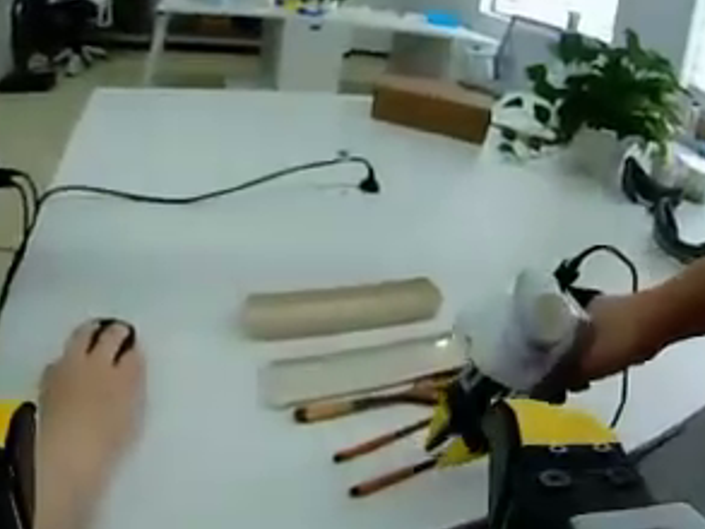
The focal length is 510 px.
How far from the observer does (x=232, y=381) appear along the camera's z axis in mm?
479

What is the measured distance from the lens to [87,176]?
0.754 metres

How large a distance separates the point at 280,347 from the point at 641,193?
0.979 m

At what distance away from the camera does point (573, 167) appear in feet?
3.920

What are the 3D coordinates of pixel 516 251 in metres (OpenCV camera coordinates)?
(0.261, -0.014, 0.784)

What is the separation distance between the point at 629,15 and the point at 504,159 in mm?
2672

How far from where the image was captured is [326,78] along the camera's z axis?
10.730ft

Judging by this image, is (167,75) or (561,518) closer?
(561,518)

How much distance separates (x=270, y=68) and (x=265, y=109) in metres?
2.597

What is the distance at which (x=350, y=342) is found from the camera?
1.818 ft

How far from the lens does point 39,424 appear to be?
341 millimetres

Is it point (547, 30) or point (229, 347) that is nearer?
point (229, 347)

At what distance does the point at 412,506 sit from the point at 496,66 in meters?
3.931

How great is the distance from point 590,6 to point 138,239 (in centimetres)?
384.5

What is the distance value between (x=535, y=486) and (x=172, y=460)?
377 millimetres

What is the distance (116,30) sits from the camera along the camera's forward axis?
4.825 meters

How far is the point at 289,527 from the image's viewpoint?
0.361 m

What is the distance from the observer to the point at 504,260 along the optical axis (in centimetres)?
75.6

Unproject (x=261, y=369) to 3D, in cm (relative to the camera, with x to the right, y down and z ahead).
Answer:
(-8.9, 10.6, 49.8)

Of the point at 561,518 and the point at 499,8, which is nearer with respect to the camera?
the point at 561,518

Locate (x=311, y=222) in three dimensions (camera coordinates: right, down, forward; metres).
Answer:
(-0.061, -0.063, 0.761)

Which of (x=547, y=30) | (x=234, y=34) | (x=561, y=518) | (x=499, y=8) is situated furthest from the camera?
(x=234, y=34)

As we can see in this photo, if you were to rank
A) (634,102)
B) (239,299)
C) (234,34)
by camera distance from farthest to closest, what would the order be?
(234,34) > (634,102) > (239,299)
